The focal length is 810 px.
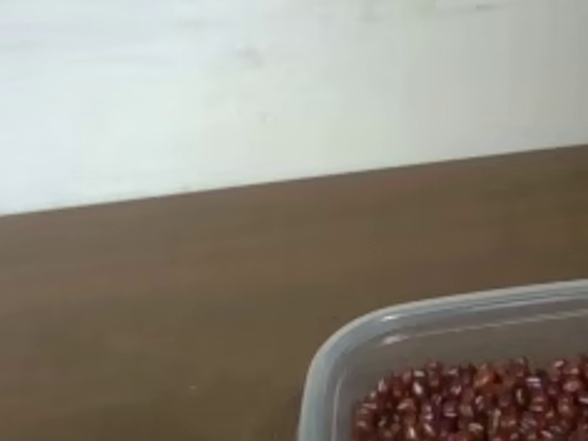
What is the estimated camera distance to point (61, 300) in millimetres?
537

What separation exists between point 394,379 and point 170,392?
0.157m

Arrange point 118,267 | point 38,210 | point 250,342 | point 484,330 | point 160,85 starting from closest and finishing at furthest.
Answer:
1. point 484,330
2. point 250,342
3. point 118,267
4. point 160,85
5. point 38,210

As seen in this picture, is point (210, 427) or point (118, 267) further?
point (118, 267)

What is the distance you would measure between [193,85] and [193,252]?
0.132 m

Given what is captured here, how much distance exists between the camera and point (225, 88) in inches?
24.25

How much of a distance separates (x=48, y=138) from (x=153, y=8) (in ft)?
0.422

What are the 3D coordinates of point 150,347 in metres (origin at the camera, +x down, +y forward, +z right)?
(0.070, 0.466, -0.075)

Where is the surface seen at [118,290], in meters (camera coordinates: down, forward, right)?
(0.044, 0.533, -0.105)

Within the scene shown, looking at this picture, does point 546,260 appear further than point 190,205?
No

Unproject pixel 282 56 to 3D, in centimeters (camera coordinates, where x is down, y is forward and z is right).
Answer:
(-11.8, 60.1, -0.6)

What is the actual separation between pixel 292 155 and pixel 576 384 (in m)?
0.373

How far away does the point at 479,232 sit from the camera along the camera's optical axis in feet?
1.685

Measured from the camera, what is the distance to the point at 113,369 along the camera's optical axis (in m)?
0.456

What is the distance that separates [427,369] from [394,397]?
0.019 meters

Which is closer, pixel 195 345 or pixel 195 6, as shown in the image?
pixel 195 345

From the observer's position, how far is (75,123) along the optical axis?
2.094 ft

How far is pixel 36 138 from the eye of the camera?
2.120ft

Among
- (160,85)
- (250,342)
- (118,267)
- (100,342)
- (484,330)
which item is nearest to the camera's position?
(484,330)

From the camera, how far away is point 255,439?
38.0 centimetres

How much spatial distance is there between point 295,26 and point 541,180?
0.207 m

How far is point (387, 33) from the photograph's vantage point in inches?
23.08

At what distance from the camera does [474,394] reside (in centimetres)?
29.3
